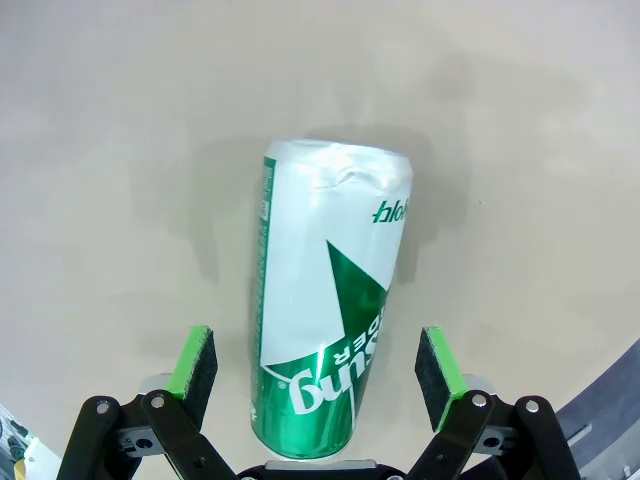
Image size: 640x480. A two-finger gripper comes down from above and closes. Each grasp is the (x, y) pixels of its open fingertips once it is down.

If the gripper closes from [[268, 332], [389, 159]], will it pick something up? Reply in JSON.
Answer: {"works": false, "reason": "too_narrow"}

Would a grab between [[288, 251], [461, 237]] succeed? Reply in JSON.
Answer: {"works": false, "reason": "finger_hits_object"}

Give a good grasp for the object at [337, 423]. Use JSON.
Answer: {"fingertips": [[234, 296], [398, 312]]}

